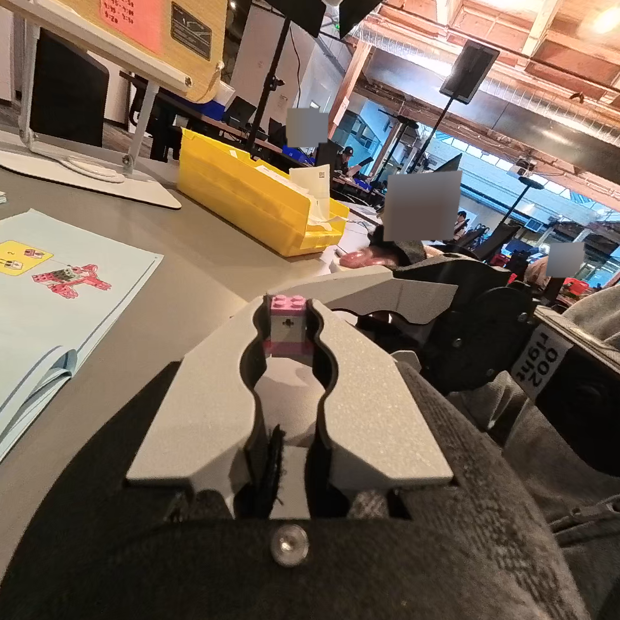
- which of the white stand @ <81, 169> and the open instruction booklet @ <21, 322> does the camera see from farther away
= white stand
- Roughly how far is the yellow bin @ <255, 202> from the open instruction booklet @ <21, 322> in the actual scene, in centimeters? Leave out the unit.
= 41.1
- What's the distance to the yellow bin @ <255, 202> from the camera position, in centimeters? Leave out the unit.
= 53.7
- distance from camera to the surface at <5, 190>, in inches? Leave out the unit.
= 12.2
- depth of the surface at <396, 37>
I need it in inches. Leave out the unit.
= 206.0
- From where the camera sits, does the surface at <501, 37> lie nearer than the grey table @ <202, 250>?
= no
